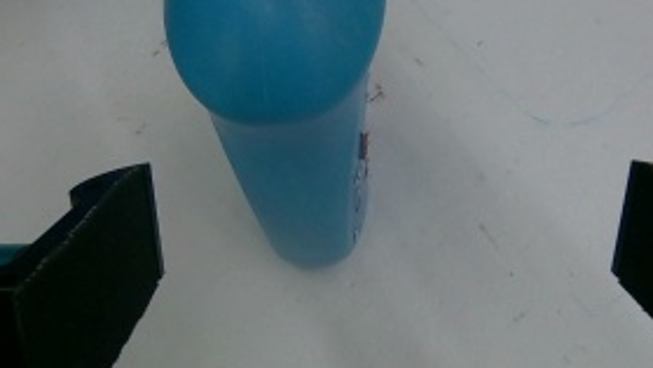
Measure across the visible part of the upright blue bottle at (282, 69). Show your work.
Physical span ~ 4.2 cm
Endpoints: (176, 69), (368, 69)
Span in the image = 368 - 176 = 192 px
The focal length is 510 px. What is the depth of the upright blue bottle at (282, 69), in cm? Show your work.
Distance = focal length * physical span / span in the image = 510 * 4.2 / 192 = 11.2 cm
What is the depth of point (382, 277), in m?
0.245
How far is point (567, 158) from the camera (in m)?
0.270
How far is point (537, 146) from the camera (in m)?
0.273
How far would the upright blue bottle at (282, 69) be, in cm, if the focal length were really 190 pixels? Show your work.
Distance = focal length * physical span / span in the image = 190 * 4.2 / 192 = 4.2 cm
